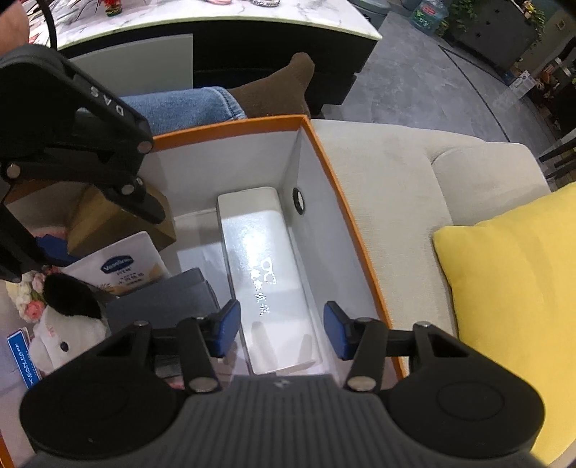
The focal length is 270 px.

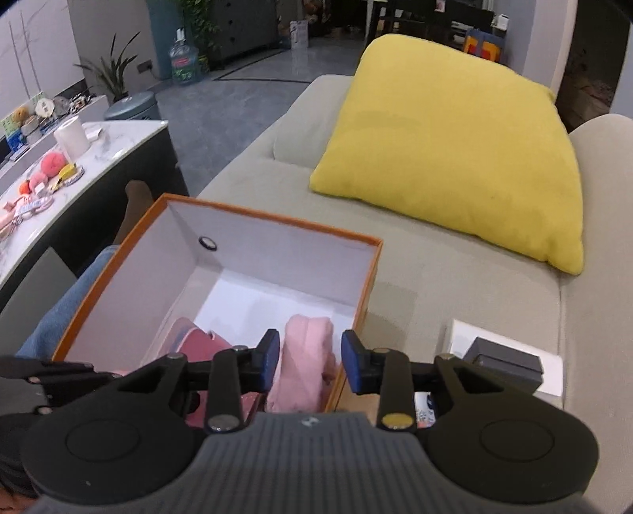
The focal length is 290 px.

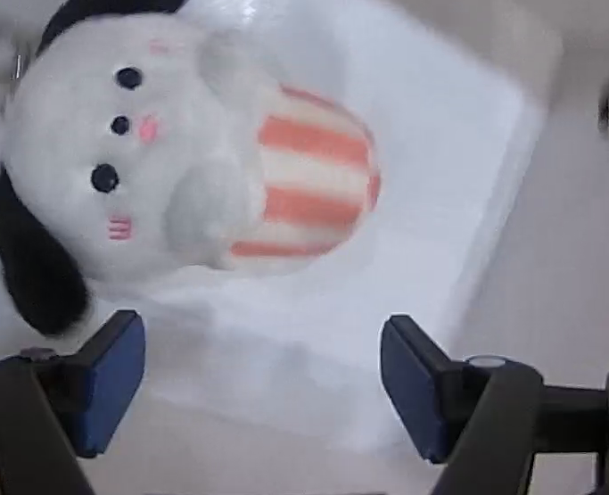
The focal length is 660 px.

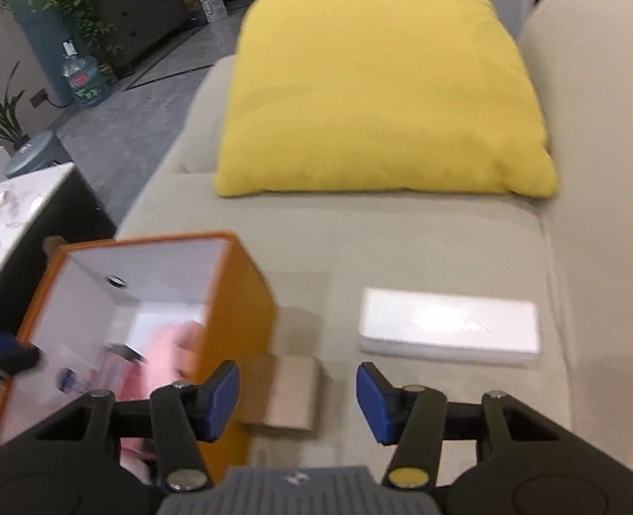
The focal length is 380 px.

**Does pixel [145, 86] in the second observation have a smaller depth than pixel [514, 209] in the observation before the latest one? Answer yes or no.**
no

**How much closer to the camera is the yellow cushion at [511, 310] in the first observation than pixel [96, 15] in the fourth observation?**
198.7 cm

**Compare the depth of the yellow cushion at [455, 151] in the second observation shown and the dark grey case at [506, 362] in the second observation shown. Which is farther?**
the yellow cushion

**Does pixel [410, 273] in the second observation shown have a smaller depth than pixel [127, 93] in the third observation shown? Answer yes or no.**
no

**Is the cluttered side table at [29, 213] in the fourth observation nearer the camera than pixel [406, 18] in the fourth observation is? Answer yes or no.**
no

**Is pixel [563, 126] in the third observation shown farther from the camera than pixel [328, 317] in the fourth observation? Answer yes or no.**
no

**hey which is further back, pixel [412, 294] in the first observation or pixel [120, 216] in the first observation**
pixel [412, 294] in the first observation

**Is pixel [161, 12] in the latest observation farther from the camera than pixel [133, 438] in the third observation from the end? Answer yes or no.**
yes

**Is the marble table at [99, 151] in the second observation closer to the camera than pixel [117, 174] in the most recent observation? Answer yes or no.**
yes

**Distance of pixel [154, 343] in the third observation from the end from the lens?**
28.3 cm

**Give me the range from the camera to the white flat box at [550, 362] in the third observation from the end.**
23.6 cm

